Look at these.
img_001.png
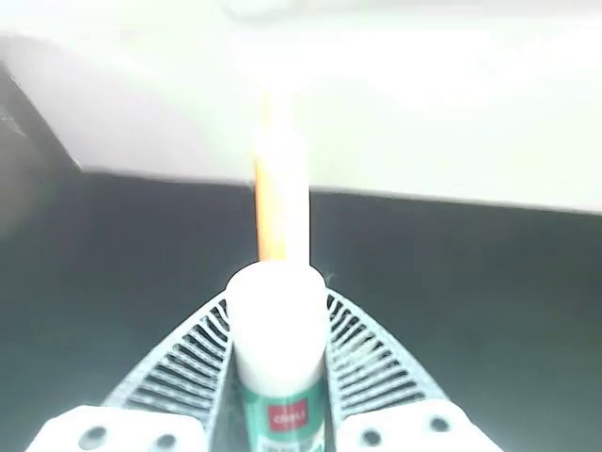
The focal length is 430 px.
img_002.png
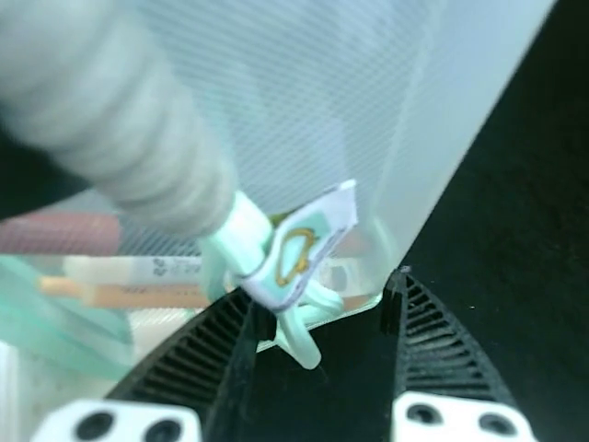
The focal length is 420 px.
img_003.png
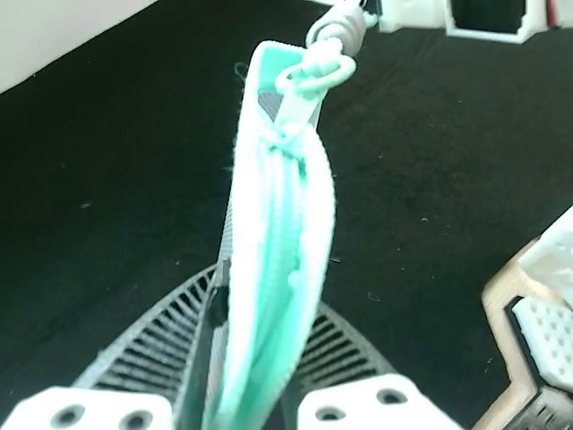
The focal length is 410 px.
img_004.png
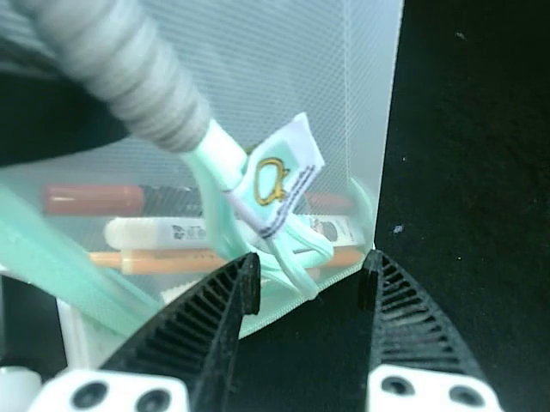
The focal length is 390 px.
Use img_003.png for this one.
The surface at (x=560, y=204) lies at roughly 36.7 cm from the camera.
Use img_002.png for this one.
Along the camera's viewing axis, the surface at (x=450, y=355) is 9.7 cm out.
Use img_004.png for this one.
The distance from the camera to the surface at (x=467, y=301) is 21.8 cm.
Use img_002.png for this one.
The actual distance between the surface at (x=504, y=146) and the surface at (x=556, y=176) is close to 3.4 cm.
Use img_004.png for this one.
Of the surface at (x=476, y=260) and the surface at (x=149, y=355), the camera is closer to the surface at (x=149, y=355).
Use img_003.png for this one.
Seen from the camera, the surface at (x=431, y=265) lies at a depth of 35.4 cm.
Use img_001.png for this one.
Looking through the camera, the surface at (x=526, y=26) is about 35.5 cm away.
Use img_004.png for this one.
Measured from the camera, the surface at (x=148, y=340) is 9.1 cm away.
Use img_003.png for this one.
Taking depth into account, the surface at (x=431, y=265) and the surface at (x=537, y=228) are 9.8 cm apart.
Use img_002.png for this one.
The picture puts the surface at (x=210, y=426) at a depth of 7.9 cm.
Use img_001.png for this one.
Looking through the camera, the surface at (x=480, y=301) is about 42.1 cm away.
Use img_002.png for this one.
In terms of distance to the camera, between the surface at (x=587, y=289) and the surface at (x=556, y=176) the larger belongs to the surface at (x=556, y=176).
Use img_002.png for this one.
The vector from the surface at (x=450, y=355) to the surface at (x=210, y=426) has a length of 5.6 cm.
